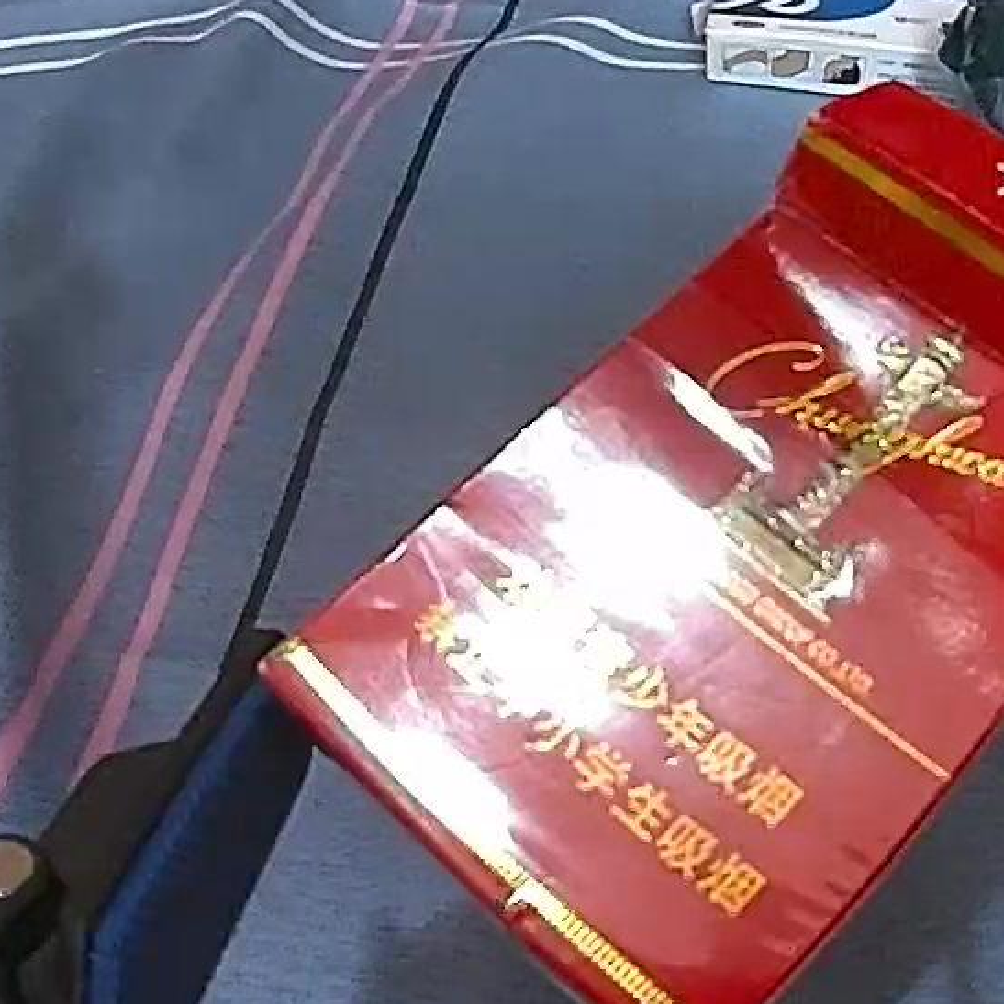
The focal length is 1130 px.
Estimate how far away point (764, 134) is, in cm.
30.9
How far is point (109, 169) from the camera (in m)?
0.28
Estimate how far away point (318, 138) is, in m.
0.30
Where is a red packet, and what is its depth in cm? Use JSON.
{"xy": [691, 658], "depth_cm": 10.0}
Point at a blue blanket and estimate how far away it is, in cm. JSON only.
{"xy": [78, 309], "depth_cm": 24.7}
